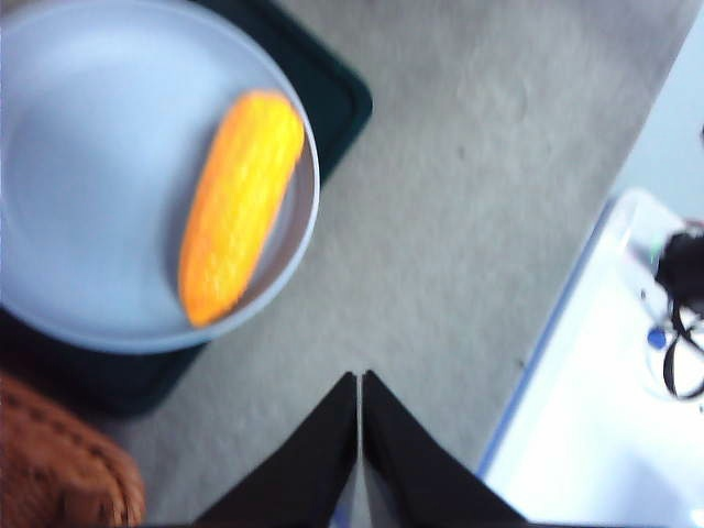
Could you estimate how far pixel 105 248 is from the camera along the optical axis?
0.297m

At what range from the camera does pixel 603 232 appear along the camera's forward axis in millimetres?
420

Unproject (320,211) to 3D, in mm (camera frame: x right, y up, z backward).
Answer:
(-28, 37, -347)

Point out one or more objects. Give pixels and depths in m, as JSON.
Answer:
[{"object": "plate", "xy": [89, 165], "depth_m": 0.304}, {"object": "corn", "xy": [240, 202], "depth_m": 0.275}]

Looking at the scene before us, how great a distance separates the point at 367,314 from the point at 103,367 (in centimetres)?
16.4

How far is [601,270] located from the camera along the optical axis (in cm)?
41.2

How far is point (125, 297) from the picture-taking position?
0.959 feet

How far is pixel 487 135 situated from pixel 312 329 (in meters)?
0.210

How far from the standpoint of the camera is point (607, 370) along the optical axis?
39.7 centimetres

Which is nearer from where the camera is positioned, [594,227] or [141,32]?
[141,32]

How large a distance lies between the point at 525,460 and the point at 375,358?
0.136m

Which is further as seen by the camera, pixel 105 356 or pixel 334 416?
pixel 105 356

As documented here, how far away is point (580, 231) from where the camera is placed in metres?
0.413

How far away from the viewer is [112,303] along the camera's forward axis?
28.8cm

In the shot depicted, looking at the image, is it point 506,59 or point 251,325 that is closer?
point 251,325

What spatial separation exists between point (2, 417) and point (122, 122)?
0.595ft

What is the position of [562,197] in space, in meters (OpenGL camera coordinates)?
(0.167, 0.056, -0.414)

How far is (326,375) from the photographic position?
33.0cm
